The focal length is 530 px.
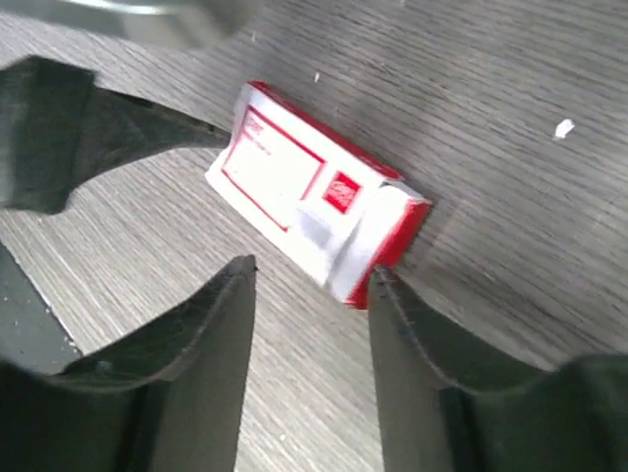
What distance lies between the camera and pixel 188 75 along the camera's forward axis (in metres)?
0.213

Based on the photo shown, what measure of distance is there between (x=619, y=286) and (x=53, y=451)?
12.3 centimetres

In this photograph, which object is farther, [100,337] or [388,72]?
[100,337]

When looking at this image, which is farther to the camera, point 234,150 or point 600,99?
point 234,150

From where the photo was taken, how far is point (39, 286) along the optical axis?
0.291 meters

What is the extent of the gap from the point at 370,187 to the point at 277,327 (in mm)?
66

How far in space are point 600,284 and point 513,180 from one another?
0.108 ft

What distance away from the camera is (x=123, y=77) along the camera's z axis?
0.788ft

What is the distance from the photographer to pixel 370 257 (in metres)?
0.151

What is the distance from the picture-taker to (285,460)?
18.8 centimetres

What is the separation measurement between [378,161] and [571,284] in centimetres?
6.4

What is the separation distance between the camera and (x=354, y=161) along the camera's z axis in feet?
0.507

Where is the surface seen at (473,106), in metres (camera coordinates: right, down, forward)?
(0.044, -0.036, 0.144)

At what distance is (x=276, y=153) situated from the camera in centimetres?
17.2

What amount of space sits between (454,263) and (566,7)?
7.2 centimetres

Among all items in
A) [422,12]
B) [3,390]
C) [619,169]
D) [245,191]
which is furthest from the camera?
[245,191]

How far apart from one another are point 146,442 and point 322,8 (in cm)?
15.2

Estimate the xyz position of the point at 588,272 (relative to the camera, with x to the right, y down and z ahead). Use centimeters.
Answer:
(6.7, 0.9, 12.8)

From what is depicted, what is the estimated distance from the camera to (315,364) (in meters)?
0.179

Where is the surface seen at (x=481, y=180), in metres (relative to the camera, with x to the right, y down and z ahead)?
(0.046, -0.015, 0.143)

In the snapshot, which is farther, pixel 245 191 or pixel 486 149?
pixel 245 191

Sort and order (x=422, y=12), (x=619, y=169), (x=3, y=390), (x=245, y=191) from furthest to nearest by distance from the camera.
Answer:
(x=245, y=191), (x=422, y=12), (x=619, y=169), (x=3, y=390)

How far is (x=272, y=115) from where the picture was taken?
0.569ft
